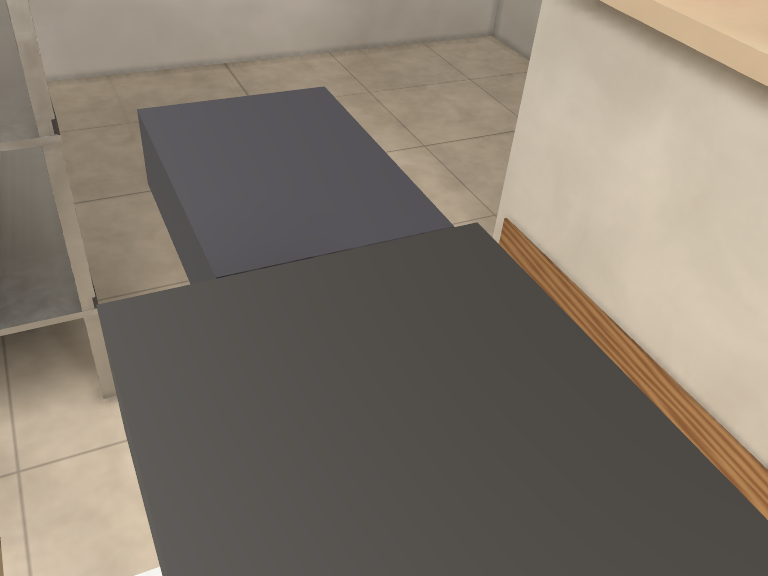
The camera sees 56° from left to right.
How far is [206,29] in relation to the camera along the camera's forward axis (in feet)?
11.157

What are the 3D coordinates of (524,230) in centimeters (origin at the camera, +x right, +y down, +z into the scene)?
(43.6, -17.8, 224.7)

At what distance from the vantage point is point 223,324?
8.81 inches

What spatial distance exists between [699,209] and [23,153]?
6.174ft

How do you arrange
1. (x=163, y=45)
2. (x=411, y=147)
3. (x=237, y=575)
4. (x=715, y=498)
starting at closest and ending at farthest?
(x=237, y=575) < (x=715, y=498) < (x=411, y=147) < (x=163, y=45)

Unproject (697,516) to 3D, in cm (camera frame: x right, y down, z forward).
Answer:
(7.9, 5.8, 18.2)

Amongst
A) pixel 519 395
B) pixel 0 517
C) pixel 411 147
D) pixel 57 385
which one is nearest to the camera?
pixel 519 395

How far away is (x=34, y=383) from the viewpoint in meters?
1.867

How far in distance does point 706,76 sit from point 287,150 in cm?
133.1

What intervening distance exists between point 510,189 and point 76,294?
1.294m

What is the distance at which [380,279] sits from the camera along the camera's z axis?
0.247 meters

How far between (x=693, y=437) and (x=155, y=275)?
1590 mm

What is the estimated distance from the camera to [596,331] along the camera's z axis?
6.632ft

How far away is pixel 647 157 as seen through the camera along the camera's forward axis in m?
1.721

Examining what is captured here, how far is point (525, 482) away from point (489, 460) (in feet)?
0.035

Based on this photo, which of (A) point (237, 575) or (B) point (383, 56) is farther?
(B) point (383, 56)

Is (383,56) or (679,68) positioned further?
(383,56)

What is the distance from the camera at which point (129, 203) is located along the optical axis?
2.536 m

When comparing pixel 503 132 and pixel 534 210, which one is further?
pixel 503 132

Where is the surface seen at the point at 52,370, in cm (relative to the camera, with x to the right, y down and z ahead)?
(-87.2, 21.7, 190.6)

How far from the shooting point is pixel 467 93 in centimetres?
348.1

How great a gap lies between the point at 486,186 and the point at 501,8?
1.660 m

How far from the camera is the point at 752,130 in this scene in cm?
145.2
